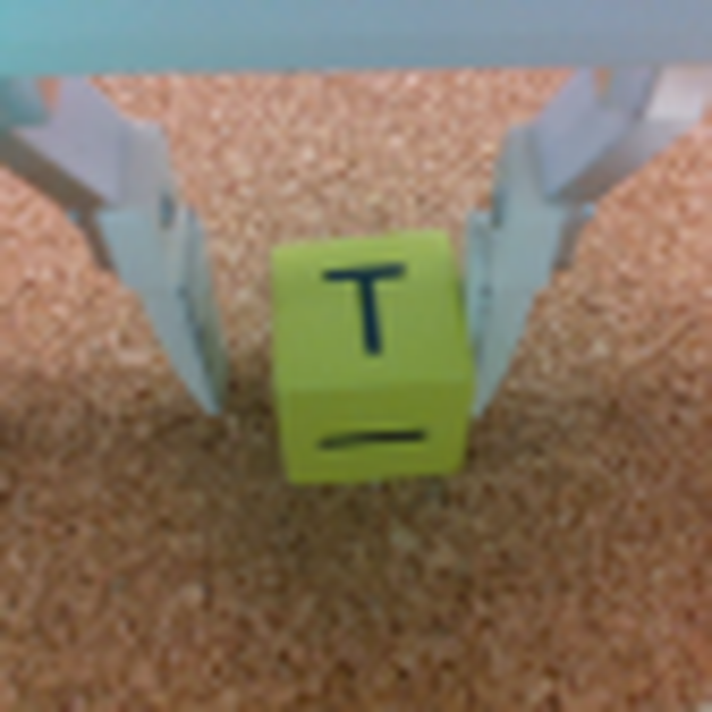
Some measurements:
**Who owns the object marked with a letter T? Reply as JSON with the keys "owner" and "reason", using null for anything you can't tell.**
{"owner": null, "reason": "The photo doesn't show who owns it."}

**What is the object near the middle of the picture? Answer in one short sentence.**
It is a yellow-green block with dark markings on it.

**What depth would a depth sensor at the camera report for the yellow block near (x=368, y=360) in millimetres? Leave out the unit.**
165

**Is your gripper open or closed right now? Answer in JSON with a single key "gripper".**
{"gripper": "open"}

